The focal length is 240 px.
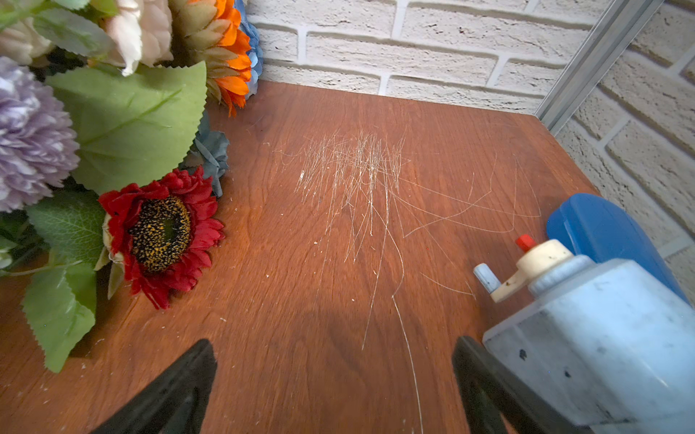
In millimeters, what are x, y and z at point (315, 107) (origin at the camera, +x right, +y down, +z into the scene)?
(-29, -139, 347)

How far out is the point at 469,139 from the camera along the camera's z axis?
1.071 feet

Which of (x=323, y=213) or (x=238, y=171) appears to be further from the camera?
(x=238, y=171)

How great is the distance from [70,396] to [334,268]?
0.168 metres

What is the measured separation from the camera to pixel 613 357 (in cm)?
9.8

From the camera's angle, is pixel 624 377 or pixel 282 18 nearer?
pixel 624 377

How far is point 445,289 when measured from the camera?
190mm

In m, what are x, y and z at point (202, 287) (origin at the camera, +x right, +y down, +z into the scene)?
(-0.097, 0.051, 0.179)

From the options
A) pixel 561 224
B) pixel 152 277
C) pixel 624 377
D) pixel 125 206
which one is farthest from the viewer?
pixel 561 224

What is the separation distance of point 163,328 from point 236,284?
5.0 cm

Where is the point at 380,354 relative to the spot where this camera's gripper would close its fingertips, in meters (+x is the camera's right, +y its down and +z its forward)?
(0.029, 0.036, 0.064)

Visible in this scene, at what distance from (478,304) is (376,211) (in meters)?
0.109

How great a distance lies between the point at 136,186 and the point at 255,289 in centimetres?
9.6

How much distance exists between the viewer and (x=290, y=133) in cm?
30.5

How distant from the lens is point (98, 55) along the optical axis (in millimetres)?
117

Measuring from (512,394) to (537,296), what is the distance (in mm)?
88

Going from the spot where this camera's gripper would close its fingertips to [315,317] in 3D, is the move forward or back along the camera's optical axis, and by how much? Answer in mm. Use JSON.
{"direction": "forward", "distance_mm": 76}

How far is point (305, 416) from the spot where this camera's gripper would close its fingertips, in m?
0.073

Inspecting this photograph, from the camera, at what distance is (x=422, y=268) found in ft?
0.656

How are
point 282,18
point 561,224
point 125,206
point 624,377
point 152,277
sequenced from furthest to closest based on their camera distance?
1. point 282,18
2. point 561,224
3. point 152,277
4. point 125,206
5. point 624,377

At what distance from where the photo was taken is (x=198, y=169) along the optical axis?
0.592ft

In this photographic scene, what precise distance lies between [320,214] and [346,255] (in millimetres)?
47

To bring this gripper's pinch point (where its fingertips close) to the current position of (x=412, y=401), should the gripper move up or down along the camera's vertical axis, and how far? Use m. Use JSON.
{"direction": "down", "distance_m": 0.054}

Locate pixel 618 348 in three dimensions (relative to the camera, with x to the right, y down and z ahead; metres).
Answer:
(0.112, 0.050, 0.097)

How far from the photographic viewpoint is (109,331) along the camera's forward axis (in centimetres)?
15.7

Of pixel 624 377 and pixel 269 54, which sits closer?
pixel 624 377

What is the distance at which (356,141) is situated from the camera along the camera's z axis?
0.997 ft
